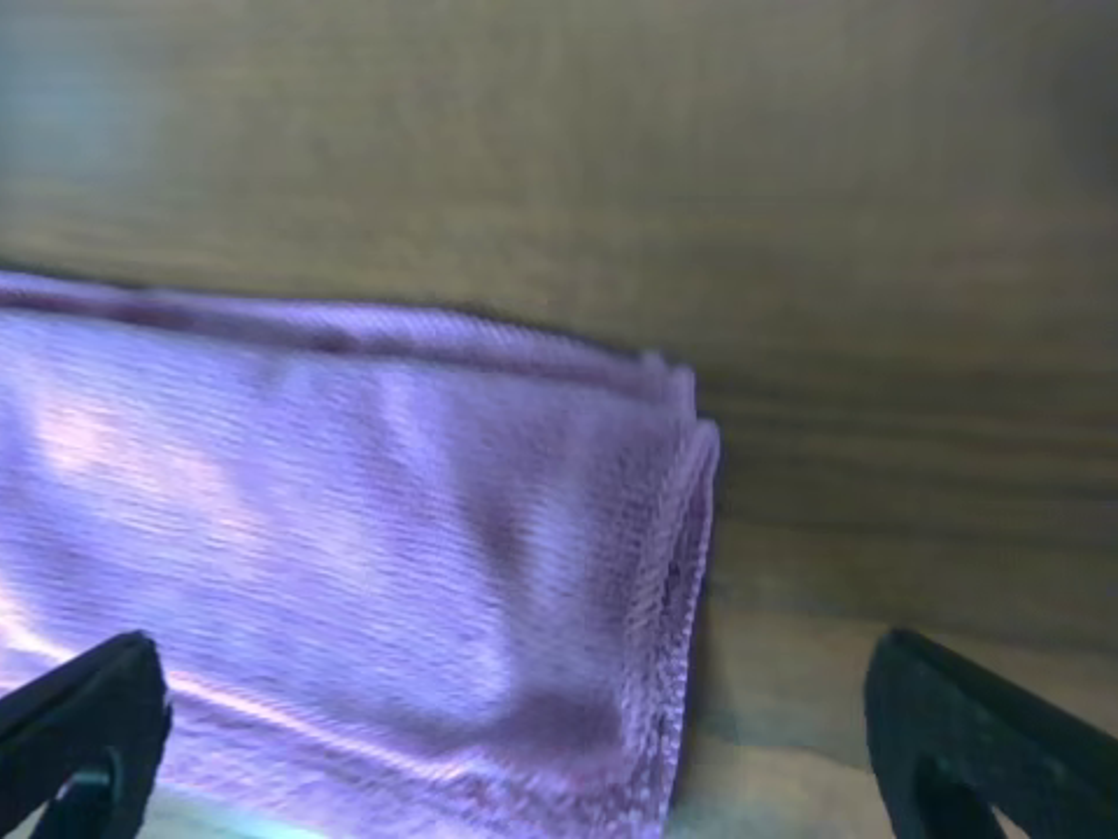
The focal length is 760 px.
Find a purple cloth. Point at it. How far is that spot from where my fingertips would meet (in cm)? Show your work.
Where the fingertips would meet: pixel (501, 694), depth ≈ 9.5 cm
Purple cloth: pixel (373, 497), depth ≈ 15.5 cm
Ahead = object depth − fingertip depth = 15.5 − 9.5 = 6.0 cm
Right of the fingertips ≈ -2.6 cm
Down from the fingertips ≈ -1.8 cm
Straight-line distance = √(ahead² + right² + down²) = √(6.0² + (-2.6)² + (-1.8)²) = 6.8 cm
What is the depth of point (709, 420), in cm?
15.4
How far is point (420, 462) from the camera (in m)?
0.153
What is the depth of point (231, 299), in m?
0.195
